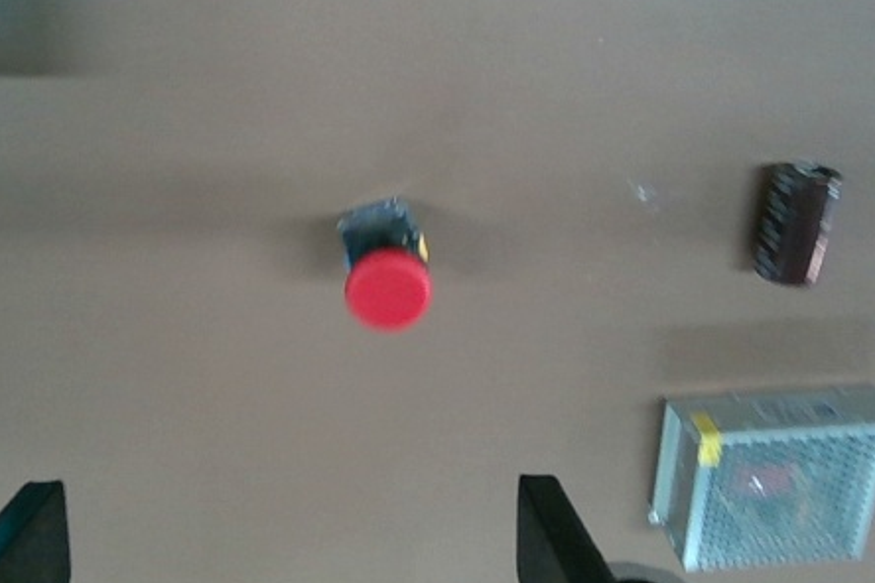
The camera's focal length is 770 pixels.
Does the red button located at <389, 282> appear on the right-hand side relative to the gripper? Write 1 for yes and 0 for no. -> 1
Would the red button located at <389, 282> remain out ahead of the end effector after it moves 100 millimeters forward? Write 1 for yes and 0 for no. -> 1
